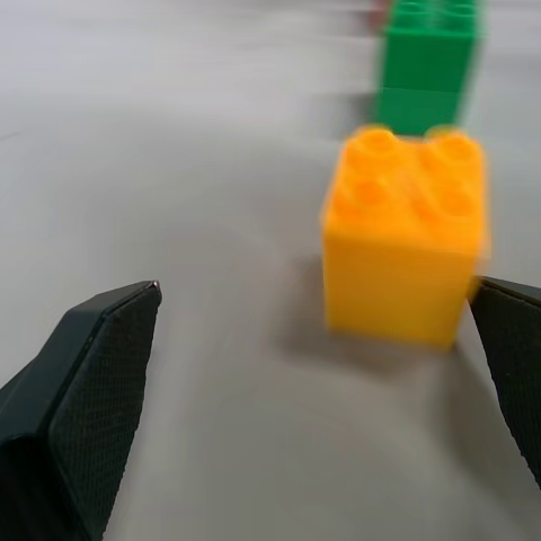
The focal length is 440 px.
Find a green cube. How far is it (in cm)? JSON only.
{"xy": [431, 64], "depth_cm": 14.8}
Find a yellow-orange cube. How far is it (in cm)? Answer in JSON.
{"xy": [407, 241], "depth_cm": 9.1}
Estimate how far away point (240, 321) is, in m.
0.123
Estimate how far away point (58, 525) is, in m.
0.060
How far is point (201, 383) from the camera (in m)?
0.111
